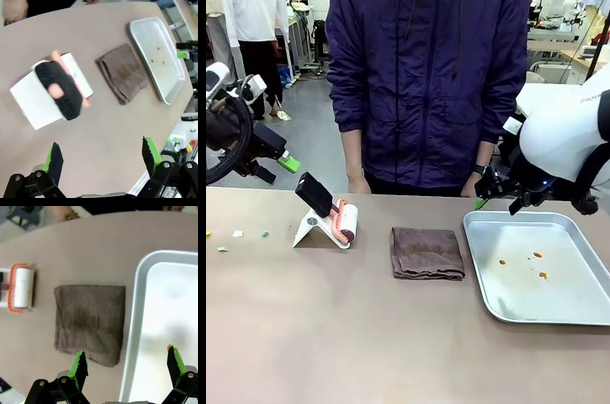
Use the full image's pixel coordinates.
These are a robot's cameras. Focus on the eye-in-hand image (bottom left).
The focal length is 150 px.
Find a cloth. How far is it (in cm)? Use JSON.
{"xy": [89, 322], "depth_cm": 30.3}
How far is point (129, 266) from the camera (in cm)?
27.7
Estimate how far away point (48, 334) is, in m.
0.373
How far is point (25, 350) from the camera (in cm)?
42.4
